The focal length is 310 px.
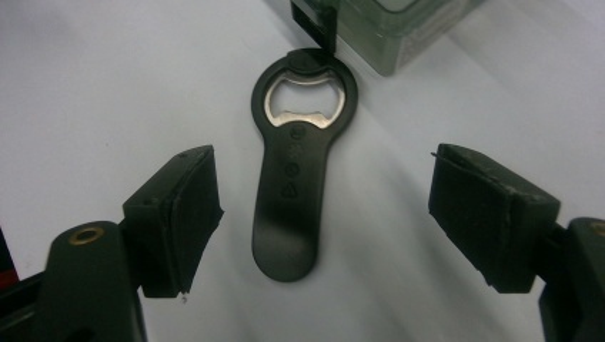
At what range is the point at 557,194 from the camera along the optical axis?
113 millimetres

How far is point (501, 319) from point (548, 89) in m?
0.091

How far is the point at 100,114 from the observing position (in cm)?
15.7

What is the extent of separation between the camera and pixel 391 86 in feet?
0.437

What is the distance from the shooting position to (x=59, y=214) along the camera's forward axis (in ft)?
0.486

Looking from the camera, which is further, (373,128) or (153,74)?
(153,74)

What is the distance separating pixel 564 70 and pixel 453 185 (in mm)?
84

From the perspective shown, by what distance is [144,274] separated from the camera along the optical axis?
71 millimetres

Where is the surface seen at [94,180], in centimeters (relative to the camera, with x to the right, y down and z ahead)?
(-9.9, 0.4, 14.8)

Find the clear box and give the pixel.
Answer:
(385, 27)

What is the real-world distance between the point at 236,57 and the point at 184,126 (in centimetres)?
4.1

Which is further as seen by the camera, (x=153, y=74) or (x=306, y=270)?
(x=153, y=74)

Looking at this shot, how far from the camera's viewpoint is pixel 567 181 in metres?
0.113

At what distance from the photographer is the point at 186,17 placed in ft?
0.524

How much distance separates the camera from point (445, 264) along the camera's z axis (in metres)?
0.110

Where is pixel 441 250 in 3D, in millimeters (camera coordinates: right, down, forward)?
(51, 28, 111)

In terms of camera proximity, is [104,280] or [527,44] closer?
[104,280]

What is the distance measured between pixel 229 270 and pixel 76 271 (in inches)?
2.78
